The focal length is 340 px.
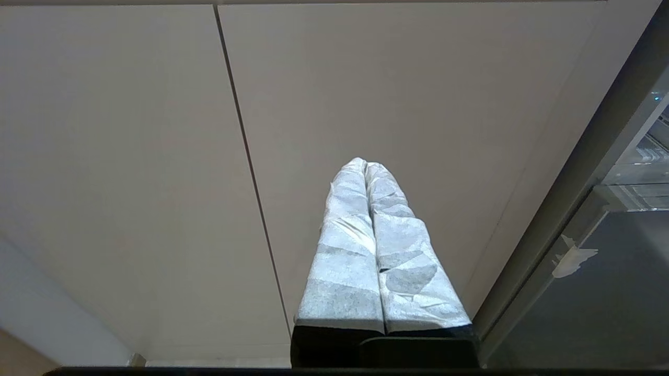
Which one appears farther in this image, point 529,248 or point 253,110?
point 529,248

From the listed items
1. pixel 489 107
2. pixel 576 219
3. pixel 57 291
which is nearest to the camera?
pixel 489 107

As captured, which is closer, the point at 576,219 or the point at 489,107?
the point at 489,107

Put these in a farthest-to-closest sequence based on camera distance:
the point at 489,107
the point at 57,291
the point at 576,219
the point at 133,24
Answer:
the point at 57,291 → the point at 576,219 → the point at 489,107 → the point at 133,24

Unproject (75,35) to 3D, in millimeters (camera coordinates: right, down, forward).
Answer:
(-282, -172, 365)

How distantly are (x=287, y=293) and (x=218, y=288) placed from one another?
14.8 cm

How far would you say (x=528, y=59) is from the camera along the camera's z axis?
1.271 ft

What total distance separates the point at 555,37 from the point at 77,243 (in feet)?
2.655

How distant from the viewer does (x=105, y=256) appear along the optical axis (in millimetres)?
648

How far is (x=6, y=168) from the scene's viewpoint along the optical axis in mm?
496

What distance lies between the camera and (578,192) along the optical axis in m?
0.516

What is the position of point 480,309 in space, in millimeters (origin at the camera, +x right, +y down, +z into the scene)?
(352, 283, 819)

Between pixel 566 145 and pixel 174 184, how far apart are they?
57.8 cm

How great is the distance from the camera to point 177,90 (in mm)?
410

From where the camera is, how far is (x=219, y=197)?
1.768 ft

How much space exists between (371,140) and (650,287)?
56.5 centimetres

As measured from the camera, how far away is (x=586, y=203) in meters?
0.511

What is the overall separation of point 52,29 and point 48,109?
114mm

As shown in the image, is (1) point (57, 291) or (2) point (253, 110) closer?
(2) point (253, 110)

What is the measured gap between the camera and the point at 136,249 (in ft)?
2.085

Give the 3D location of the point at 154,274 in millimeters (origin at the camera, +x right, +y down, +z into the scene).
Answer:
(-373, 169, 695)

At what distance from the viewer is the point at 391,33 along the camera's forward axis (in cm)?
36.5
